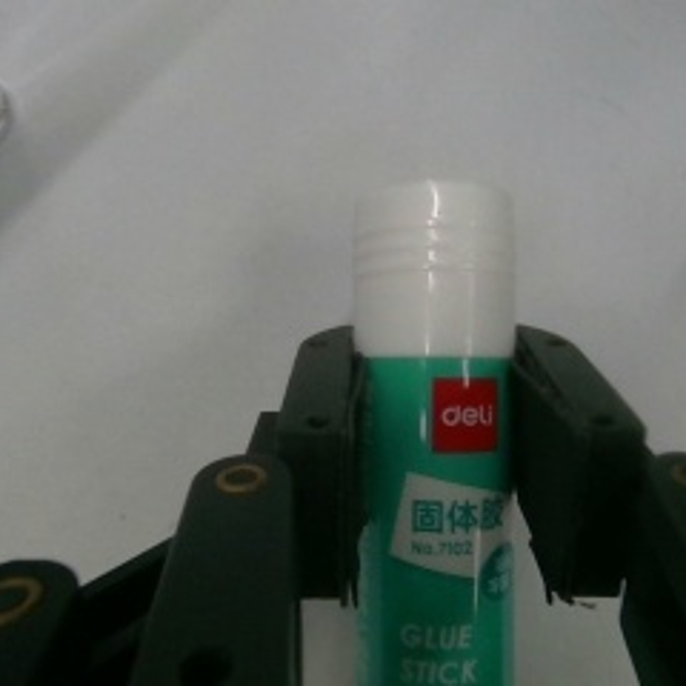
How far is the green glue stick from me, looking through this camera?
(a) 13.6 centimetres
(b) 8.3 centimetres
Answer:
b
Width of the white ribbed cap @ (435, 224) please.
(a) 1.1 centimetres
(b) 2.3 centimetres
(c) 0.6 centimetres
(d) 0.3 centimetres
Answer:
b
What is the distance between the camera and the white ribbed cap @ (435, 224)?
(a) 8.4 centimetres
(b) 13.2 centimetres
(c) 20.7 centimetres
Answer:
a
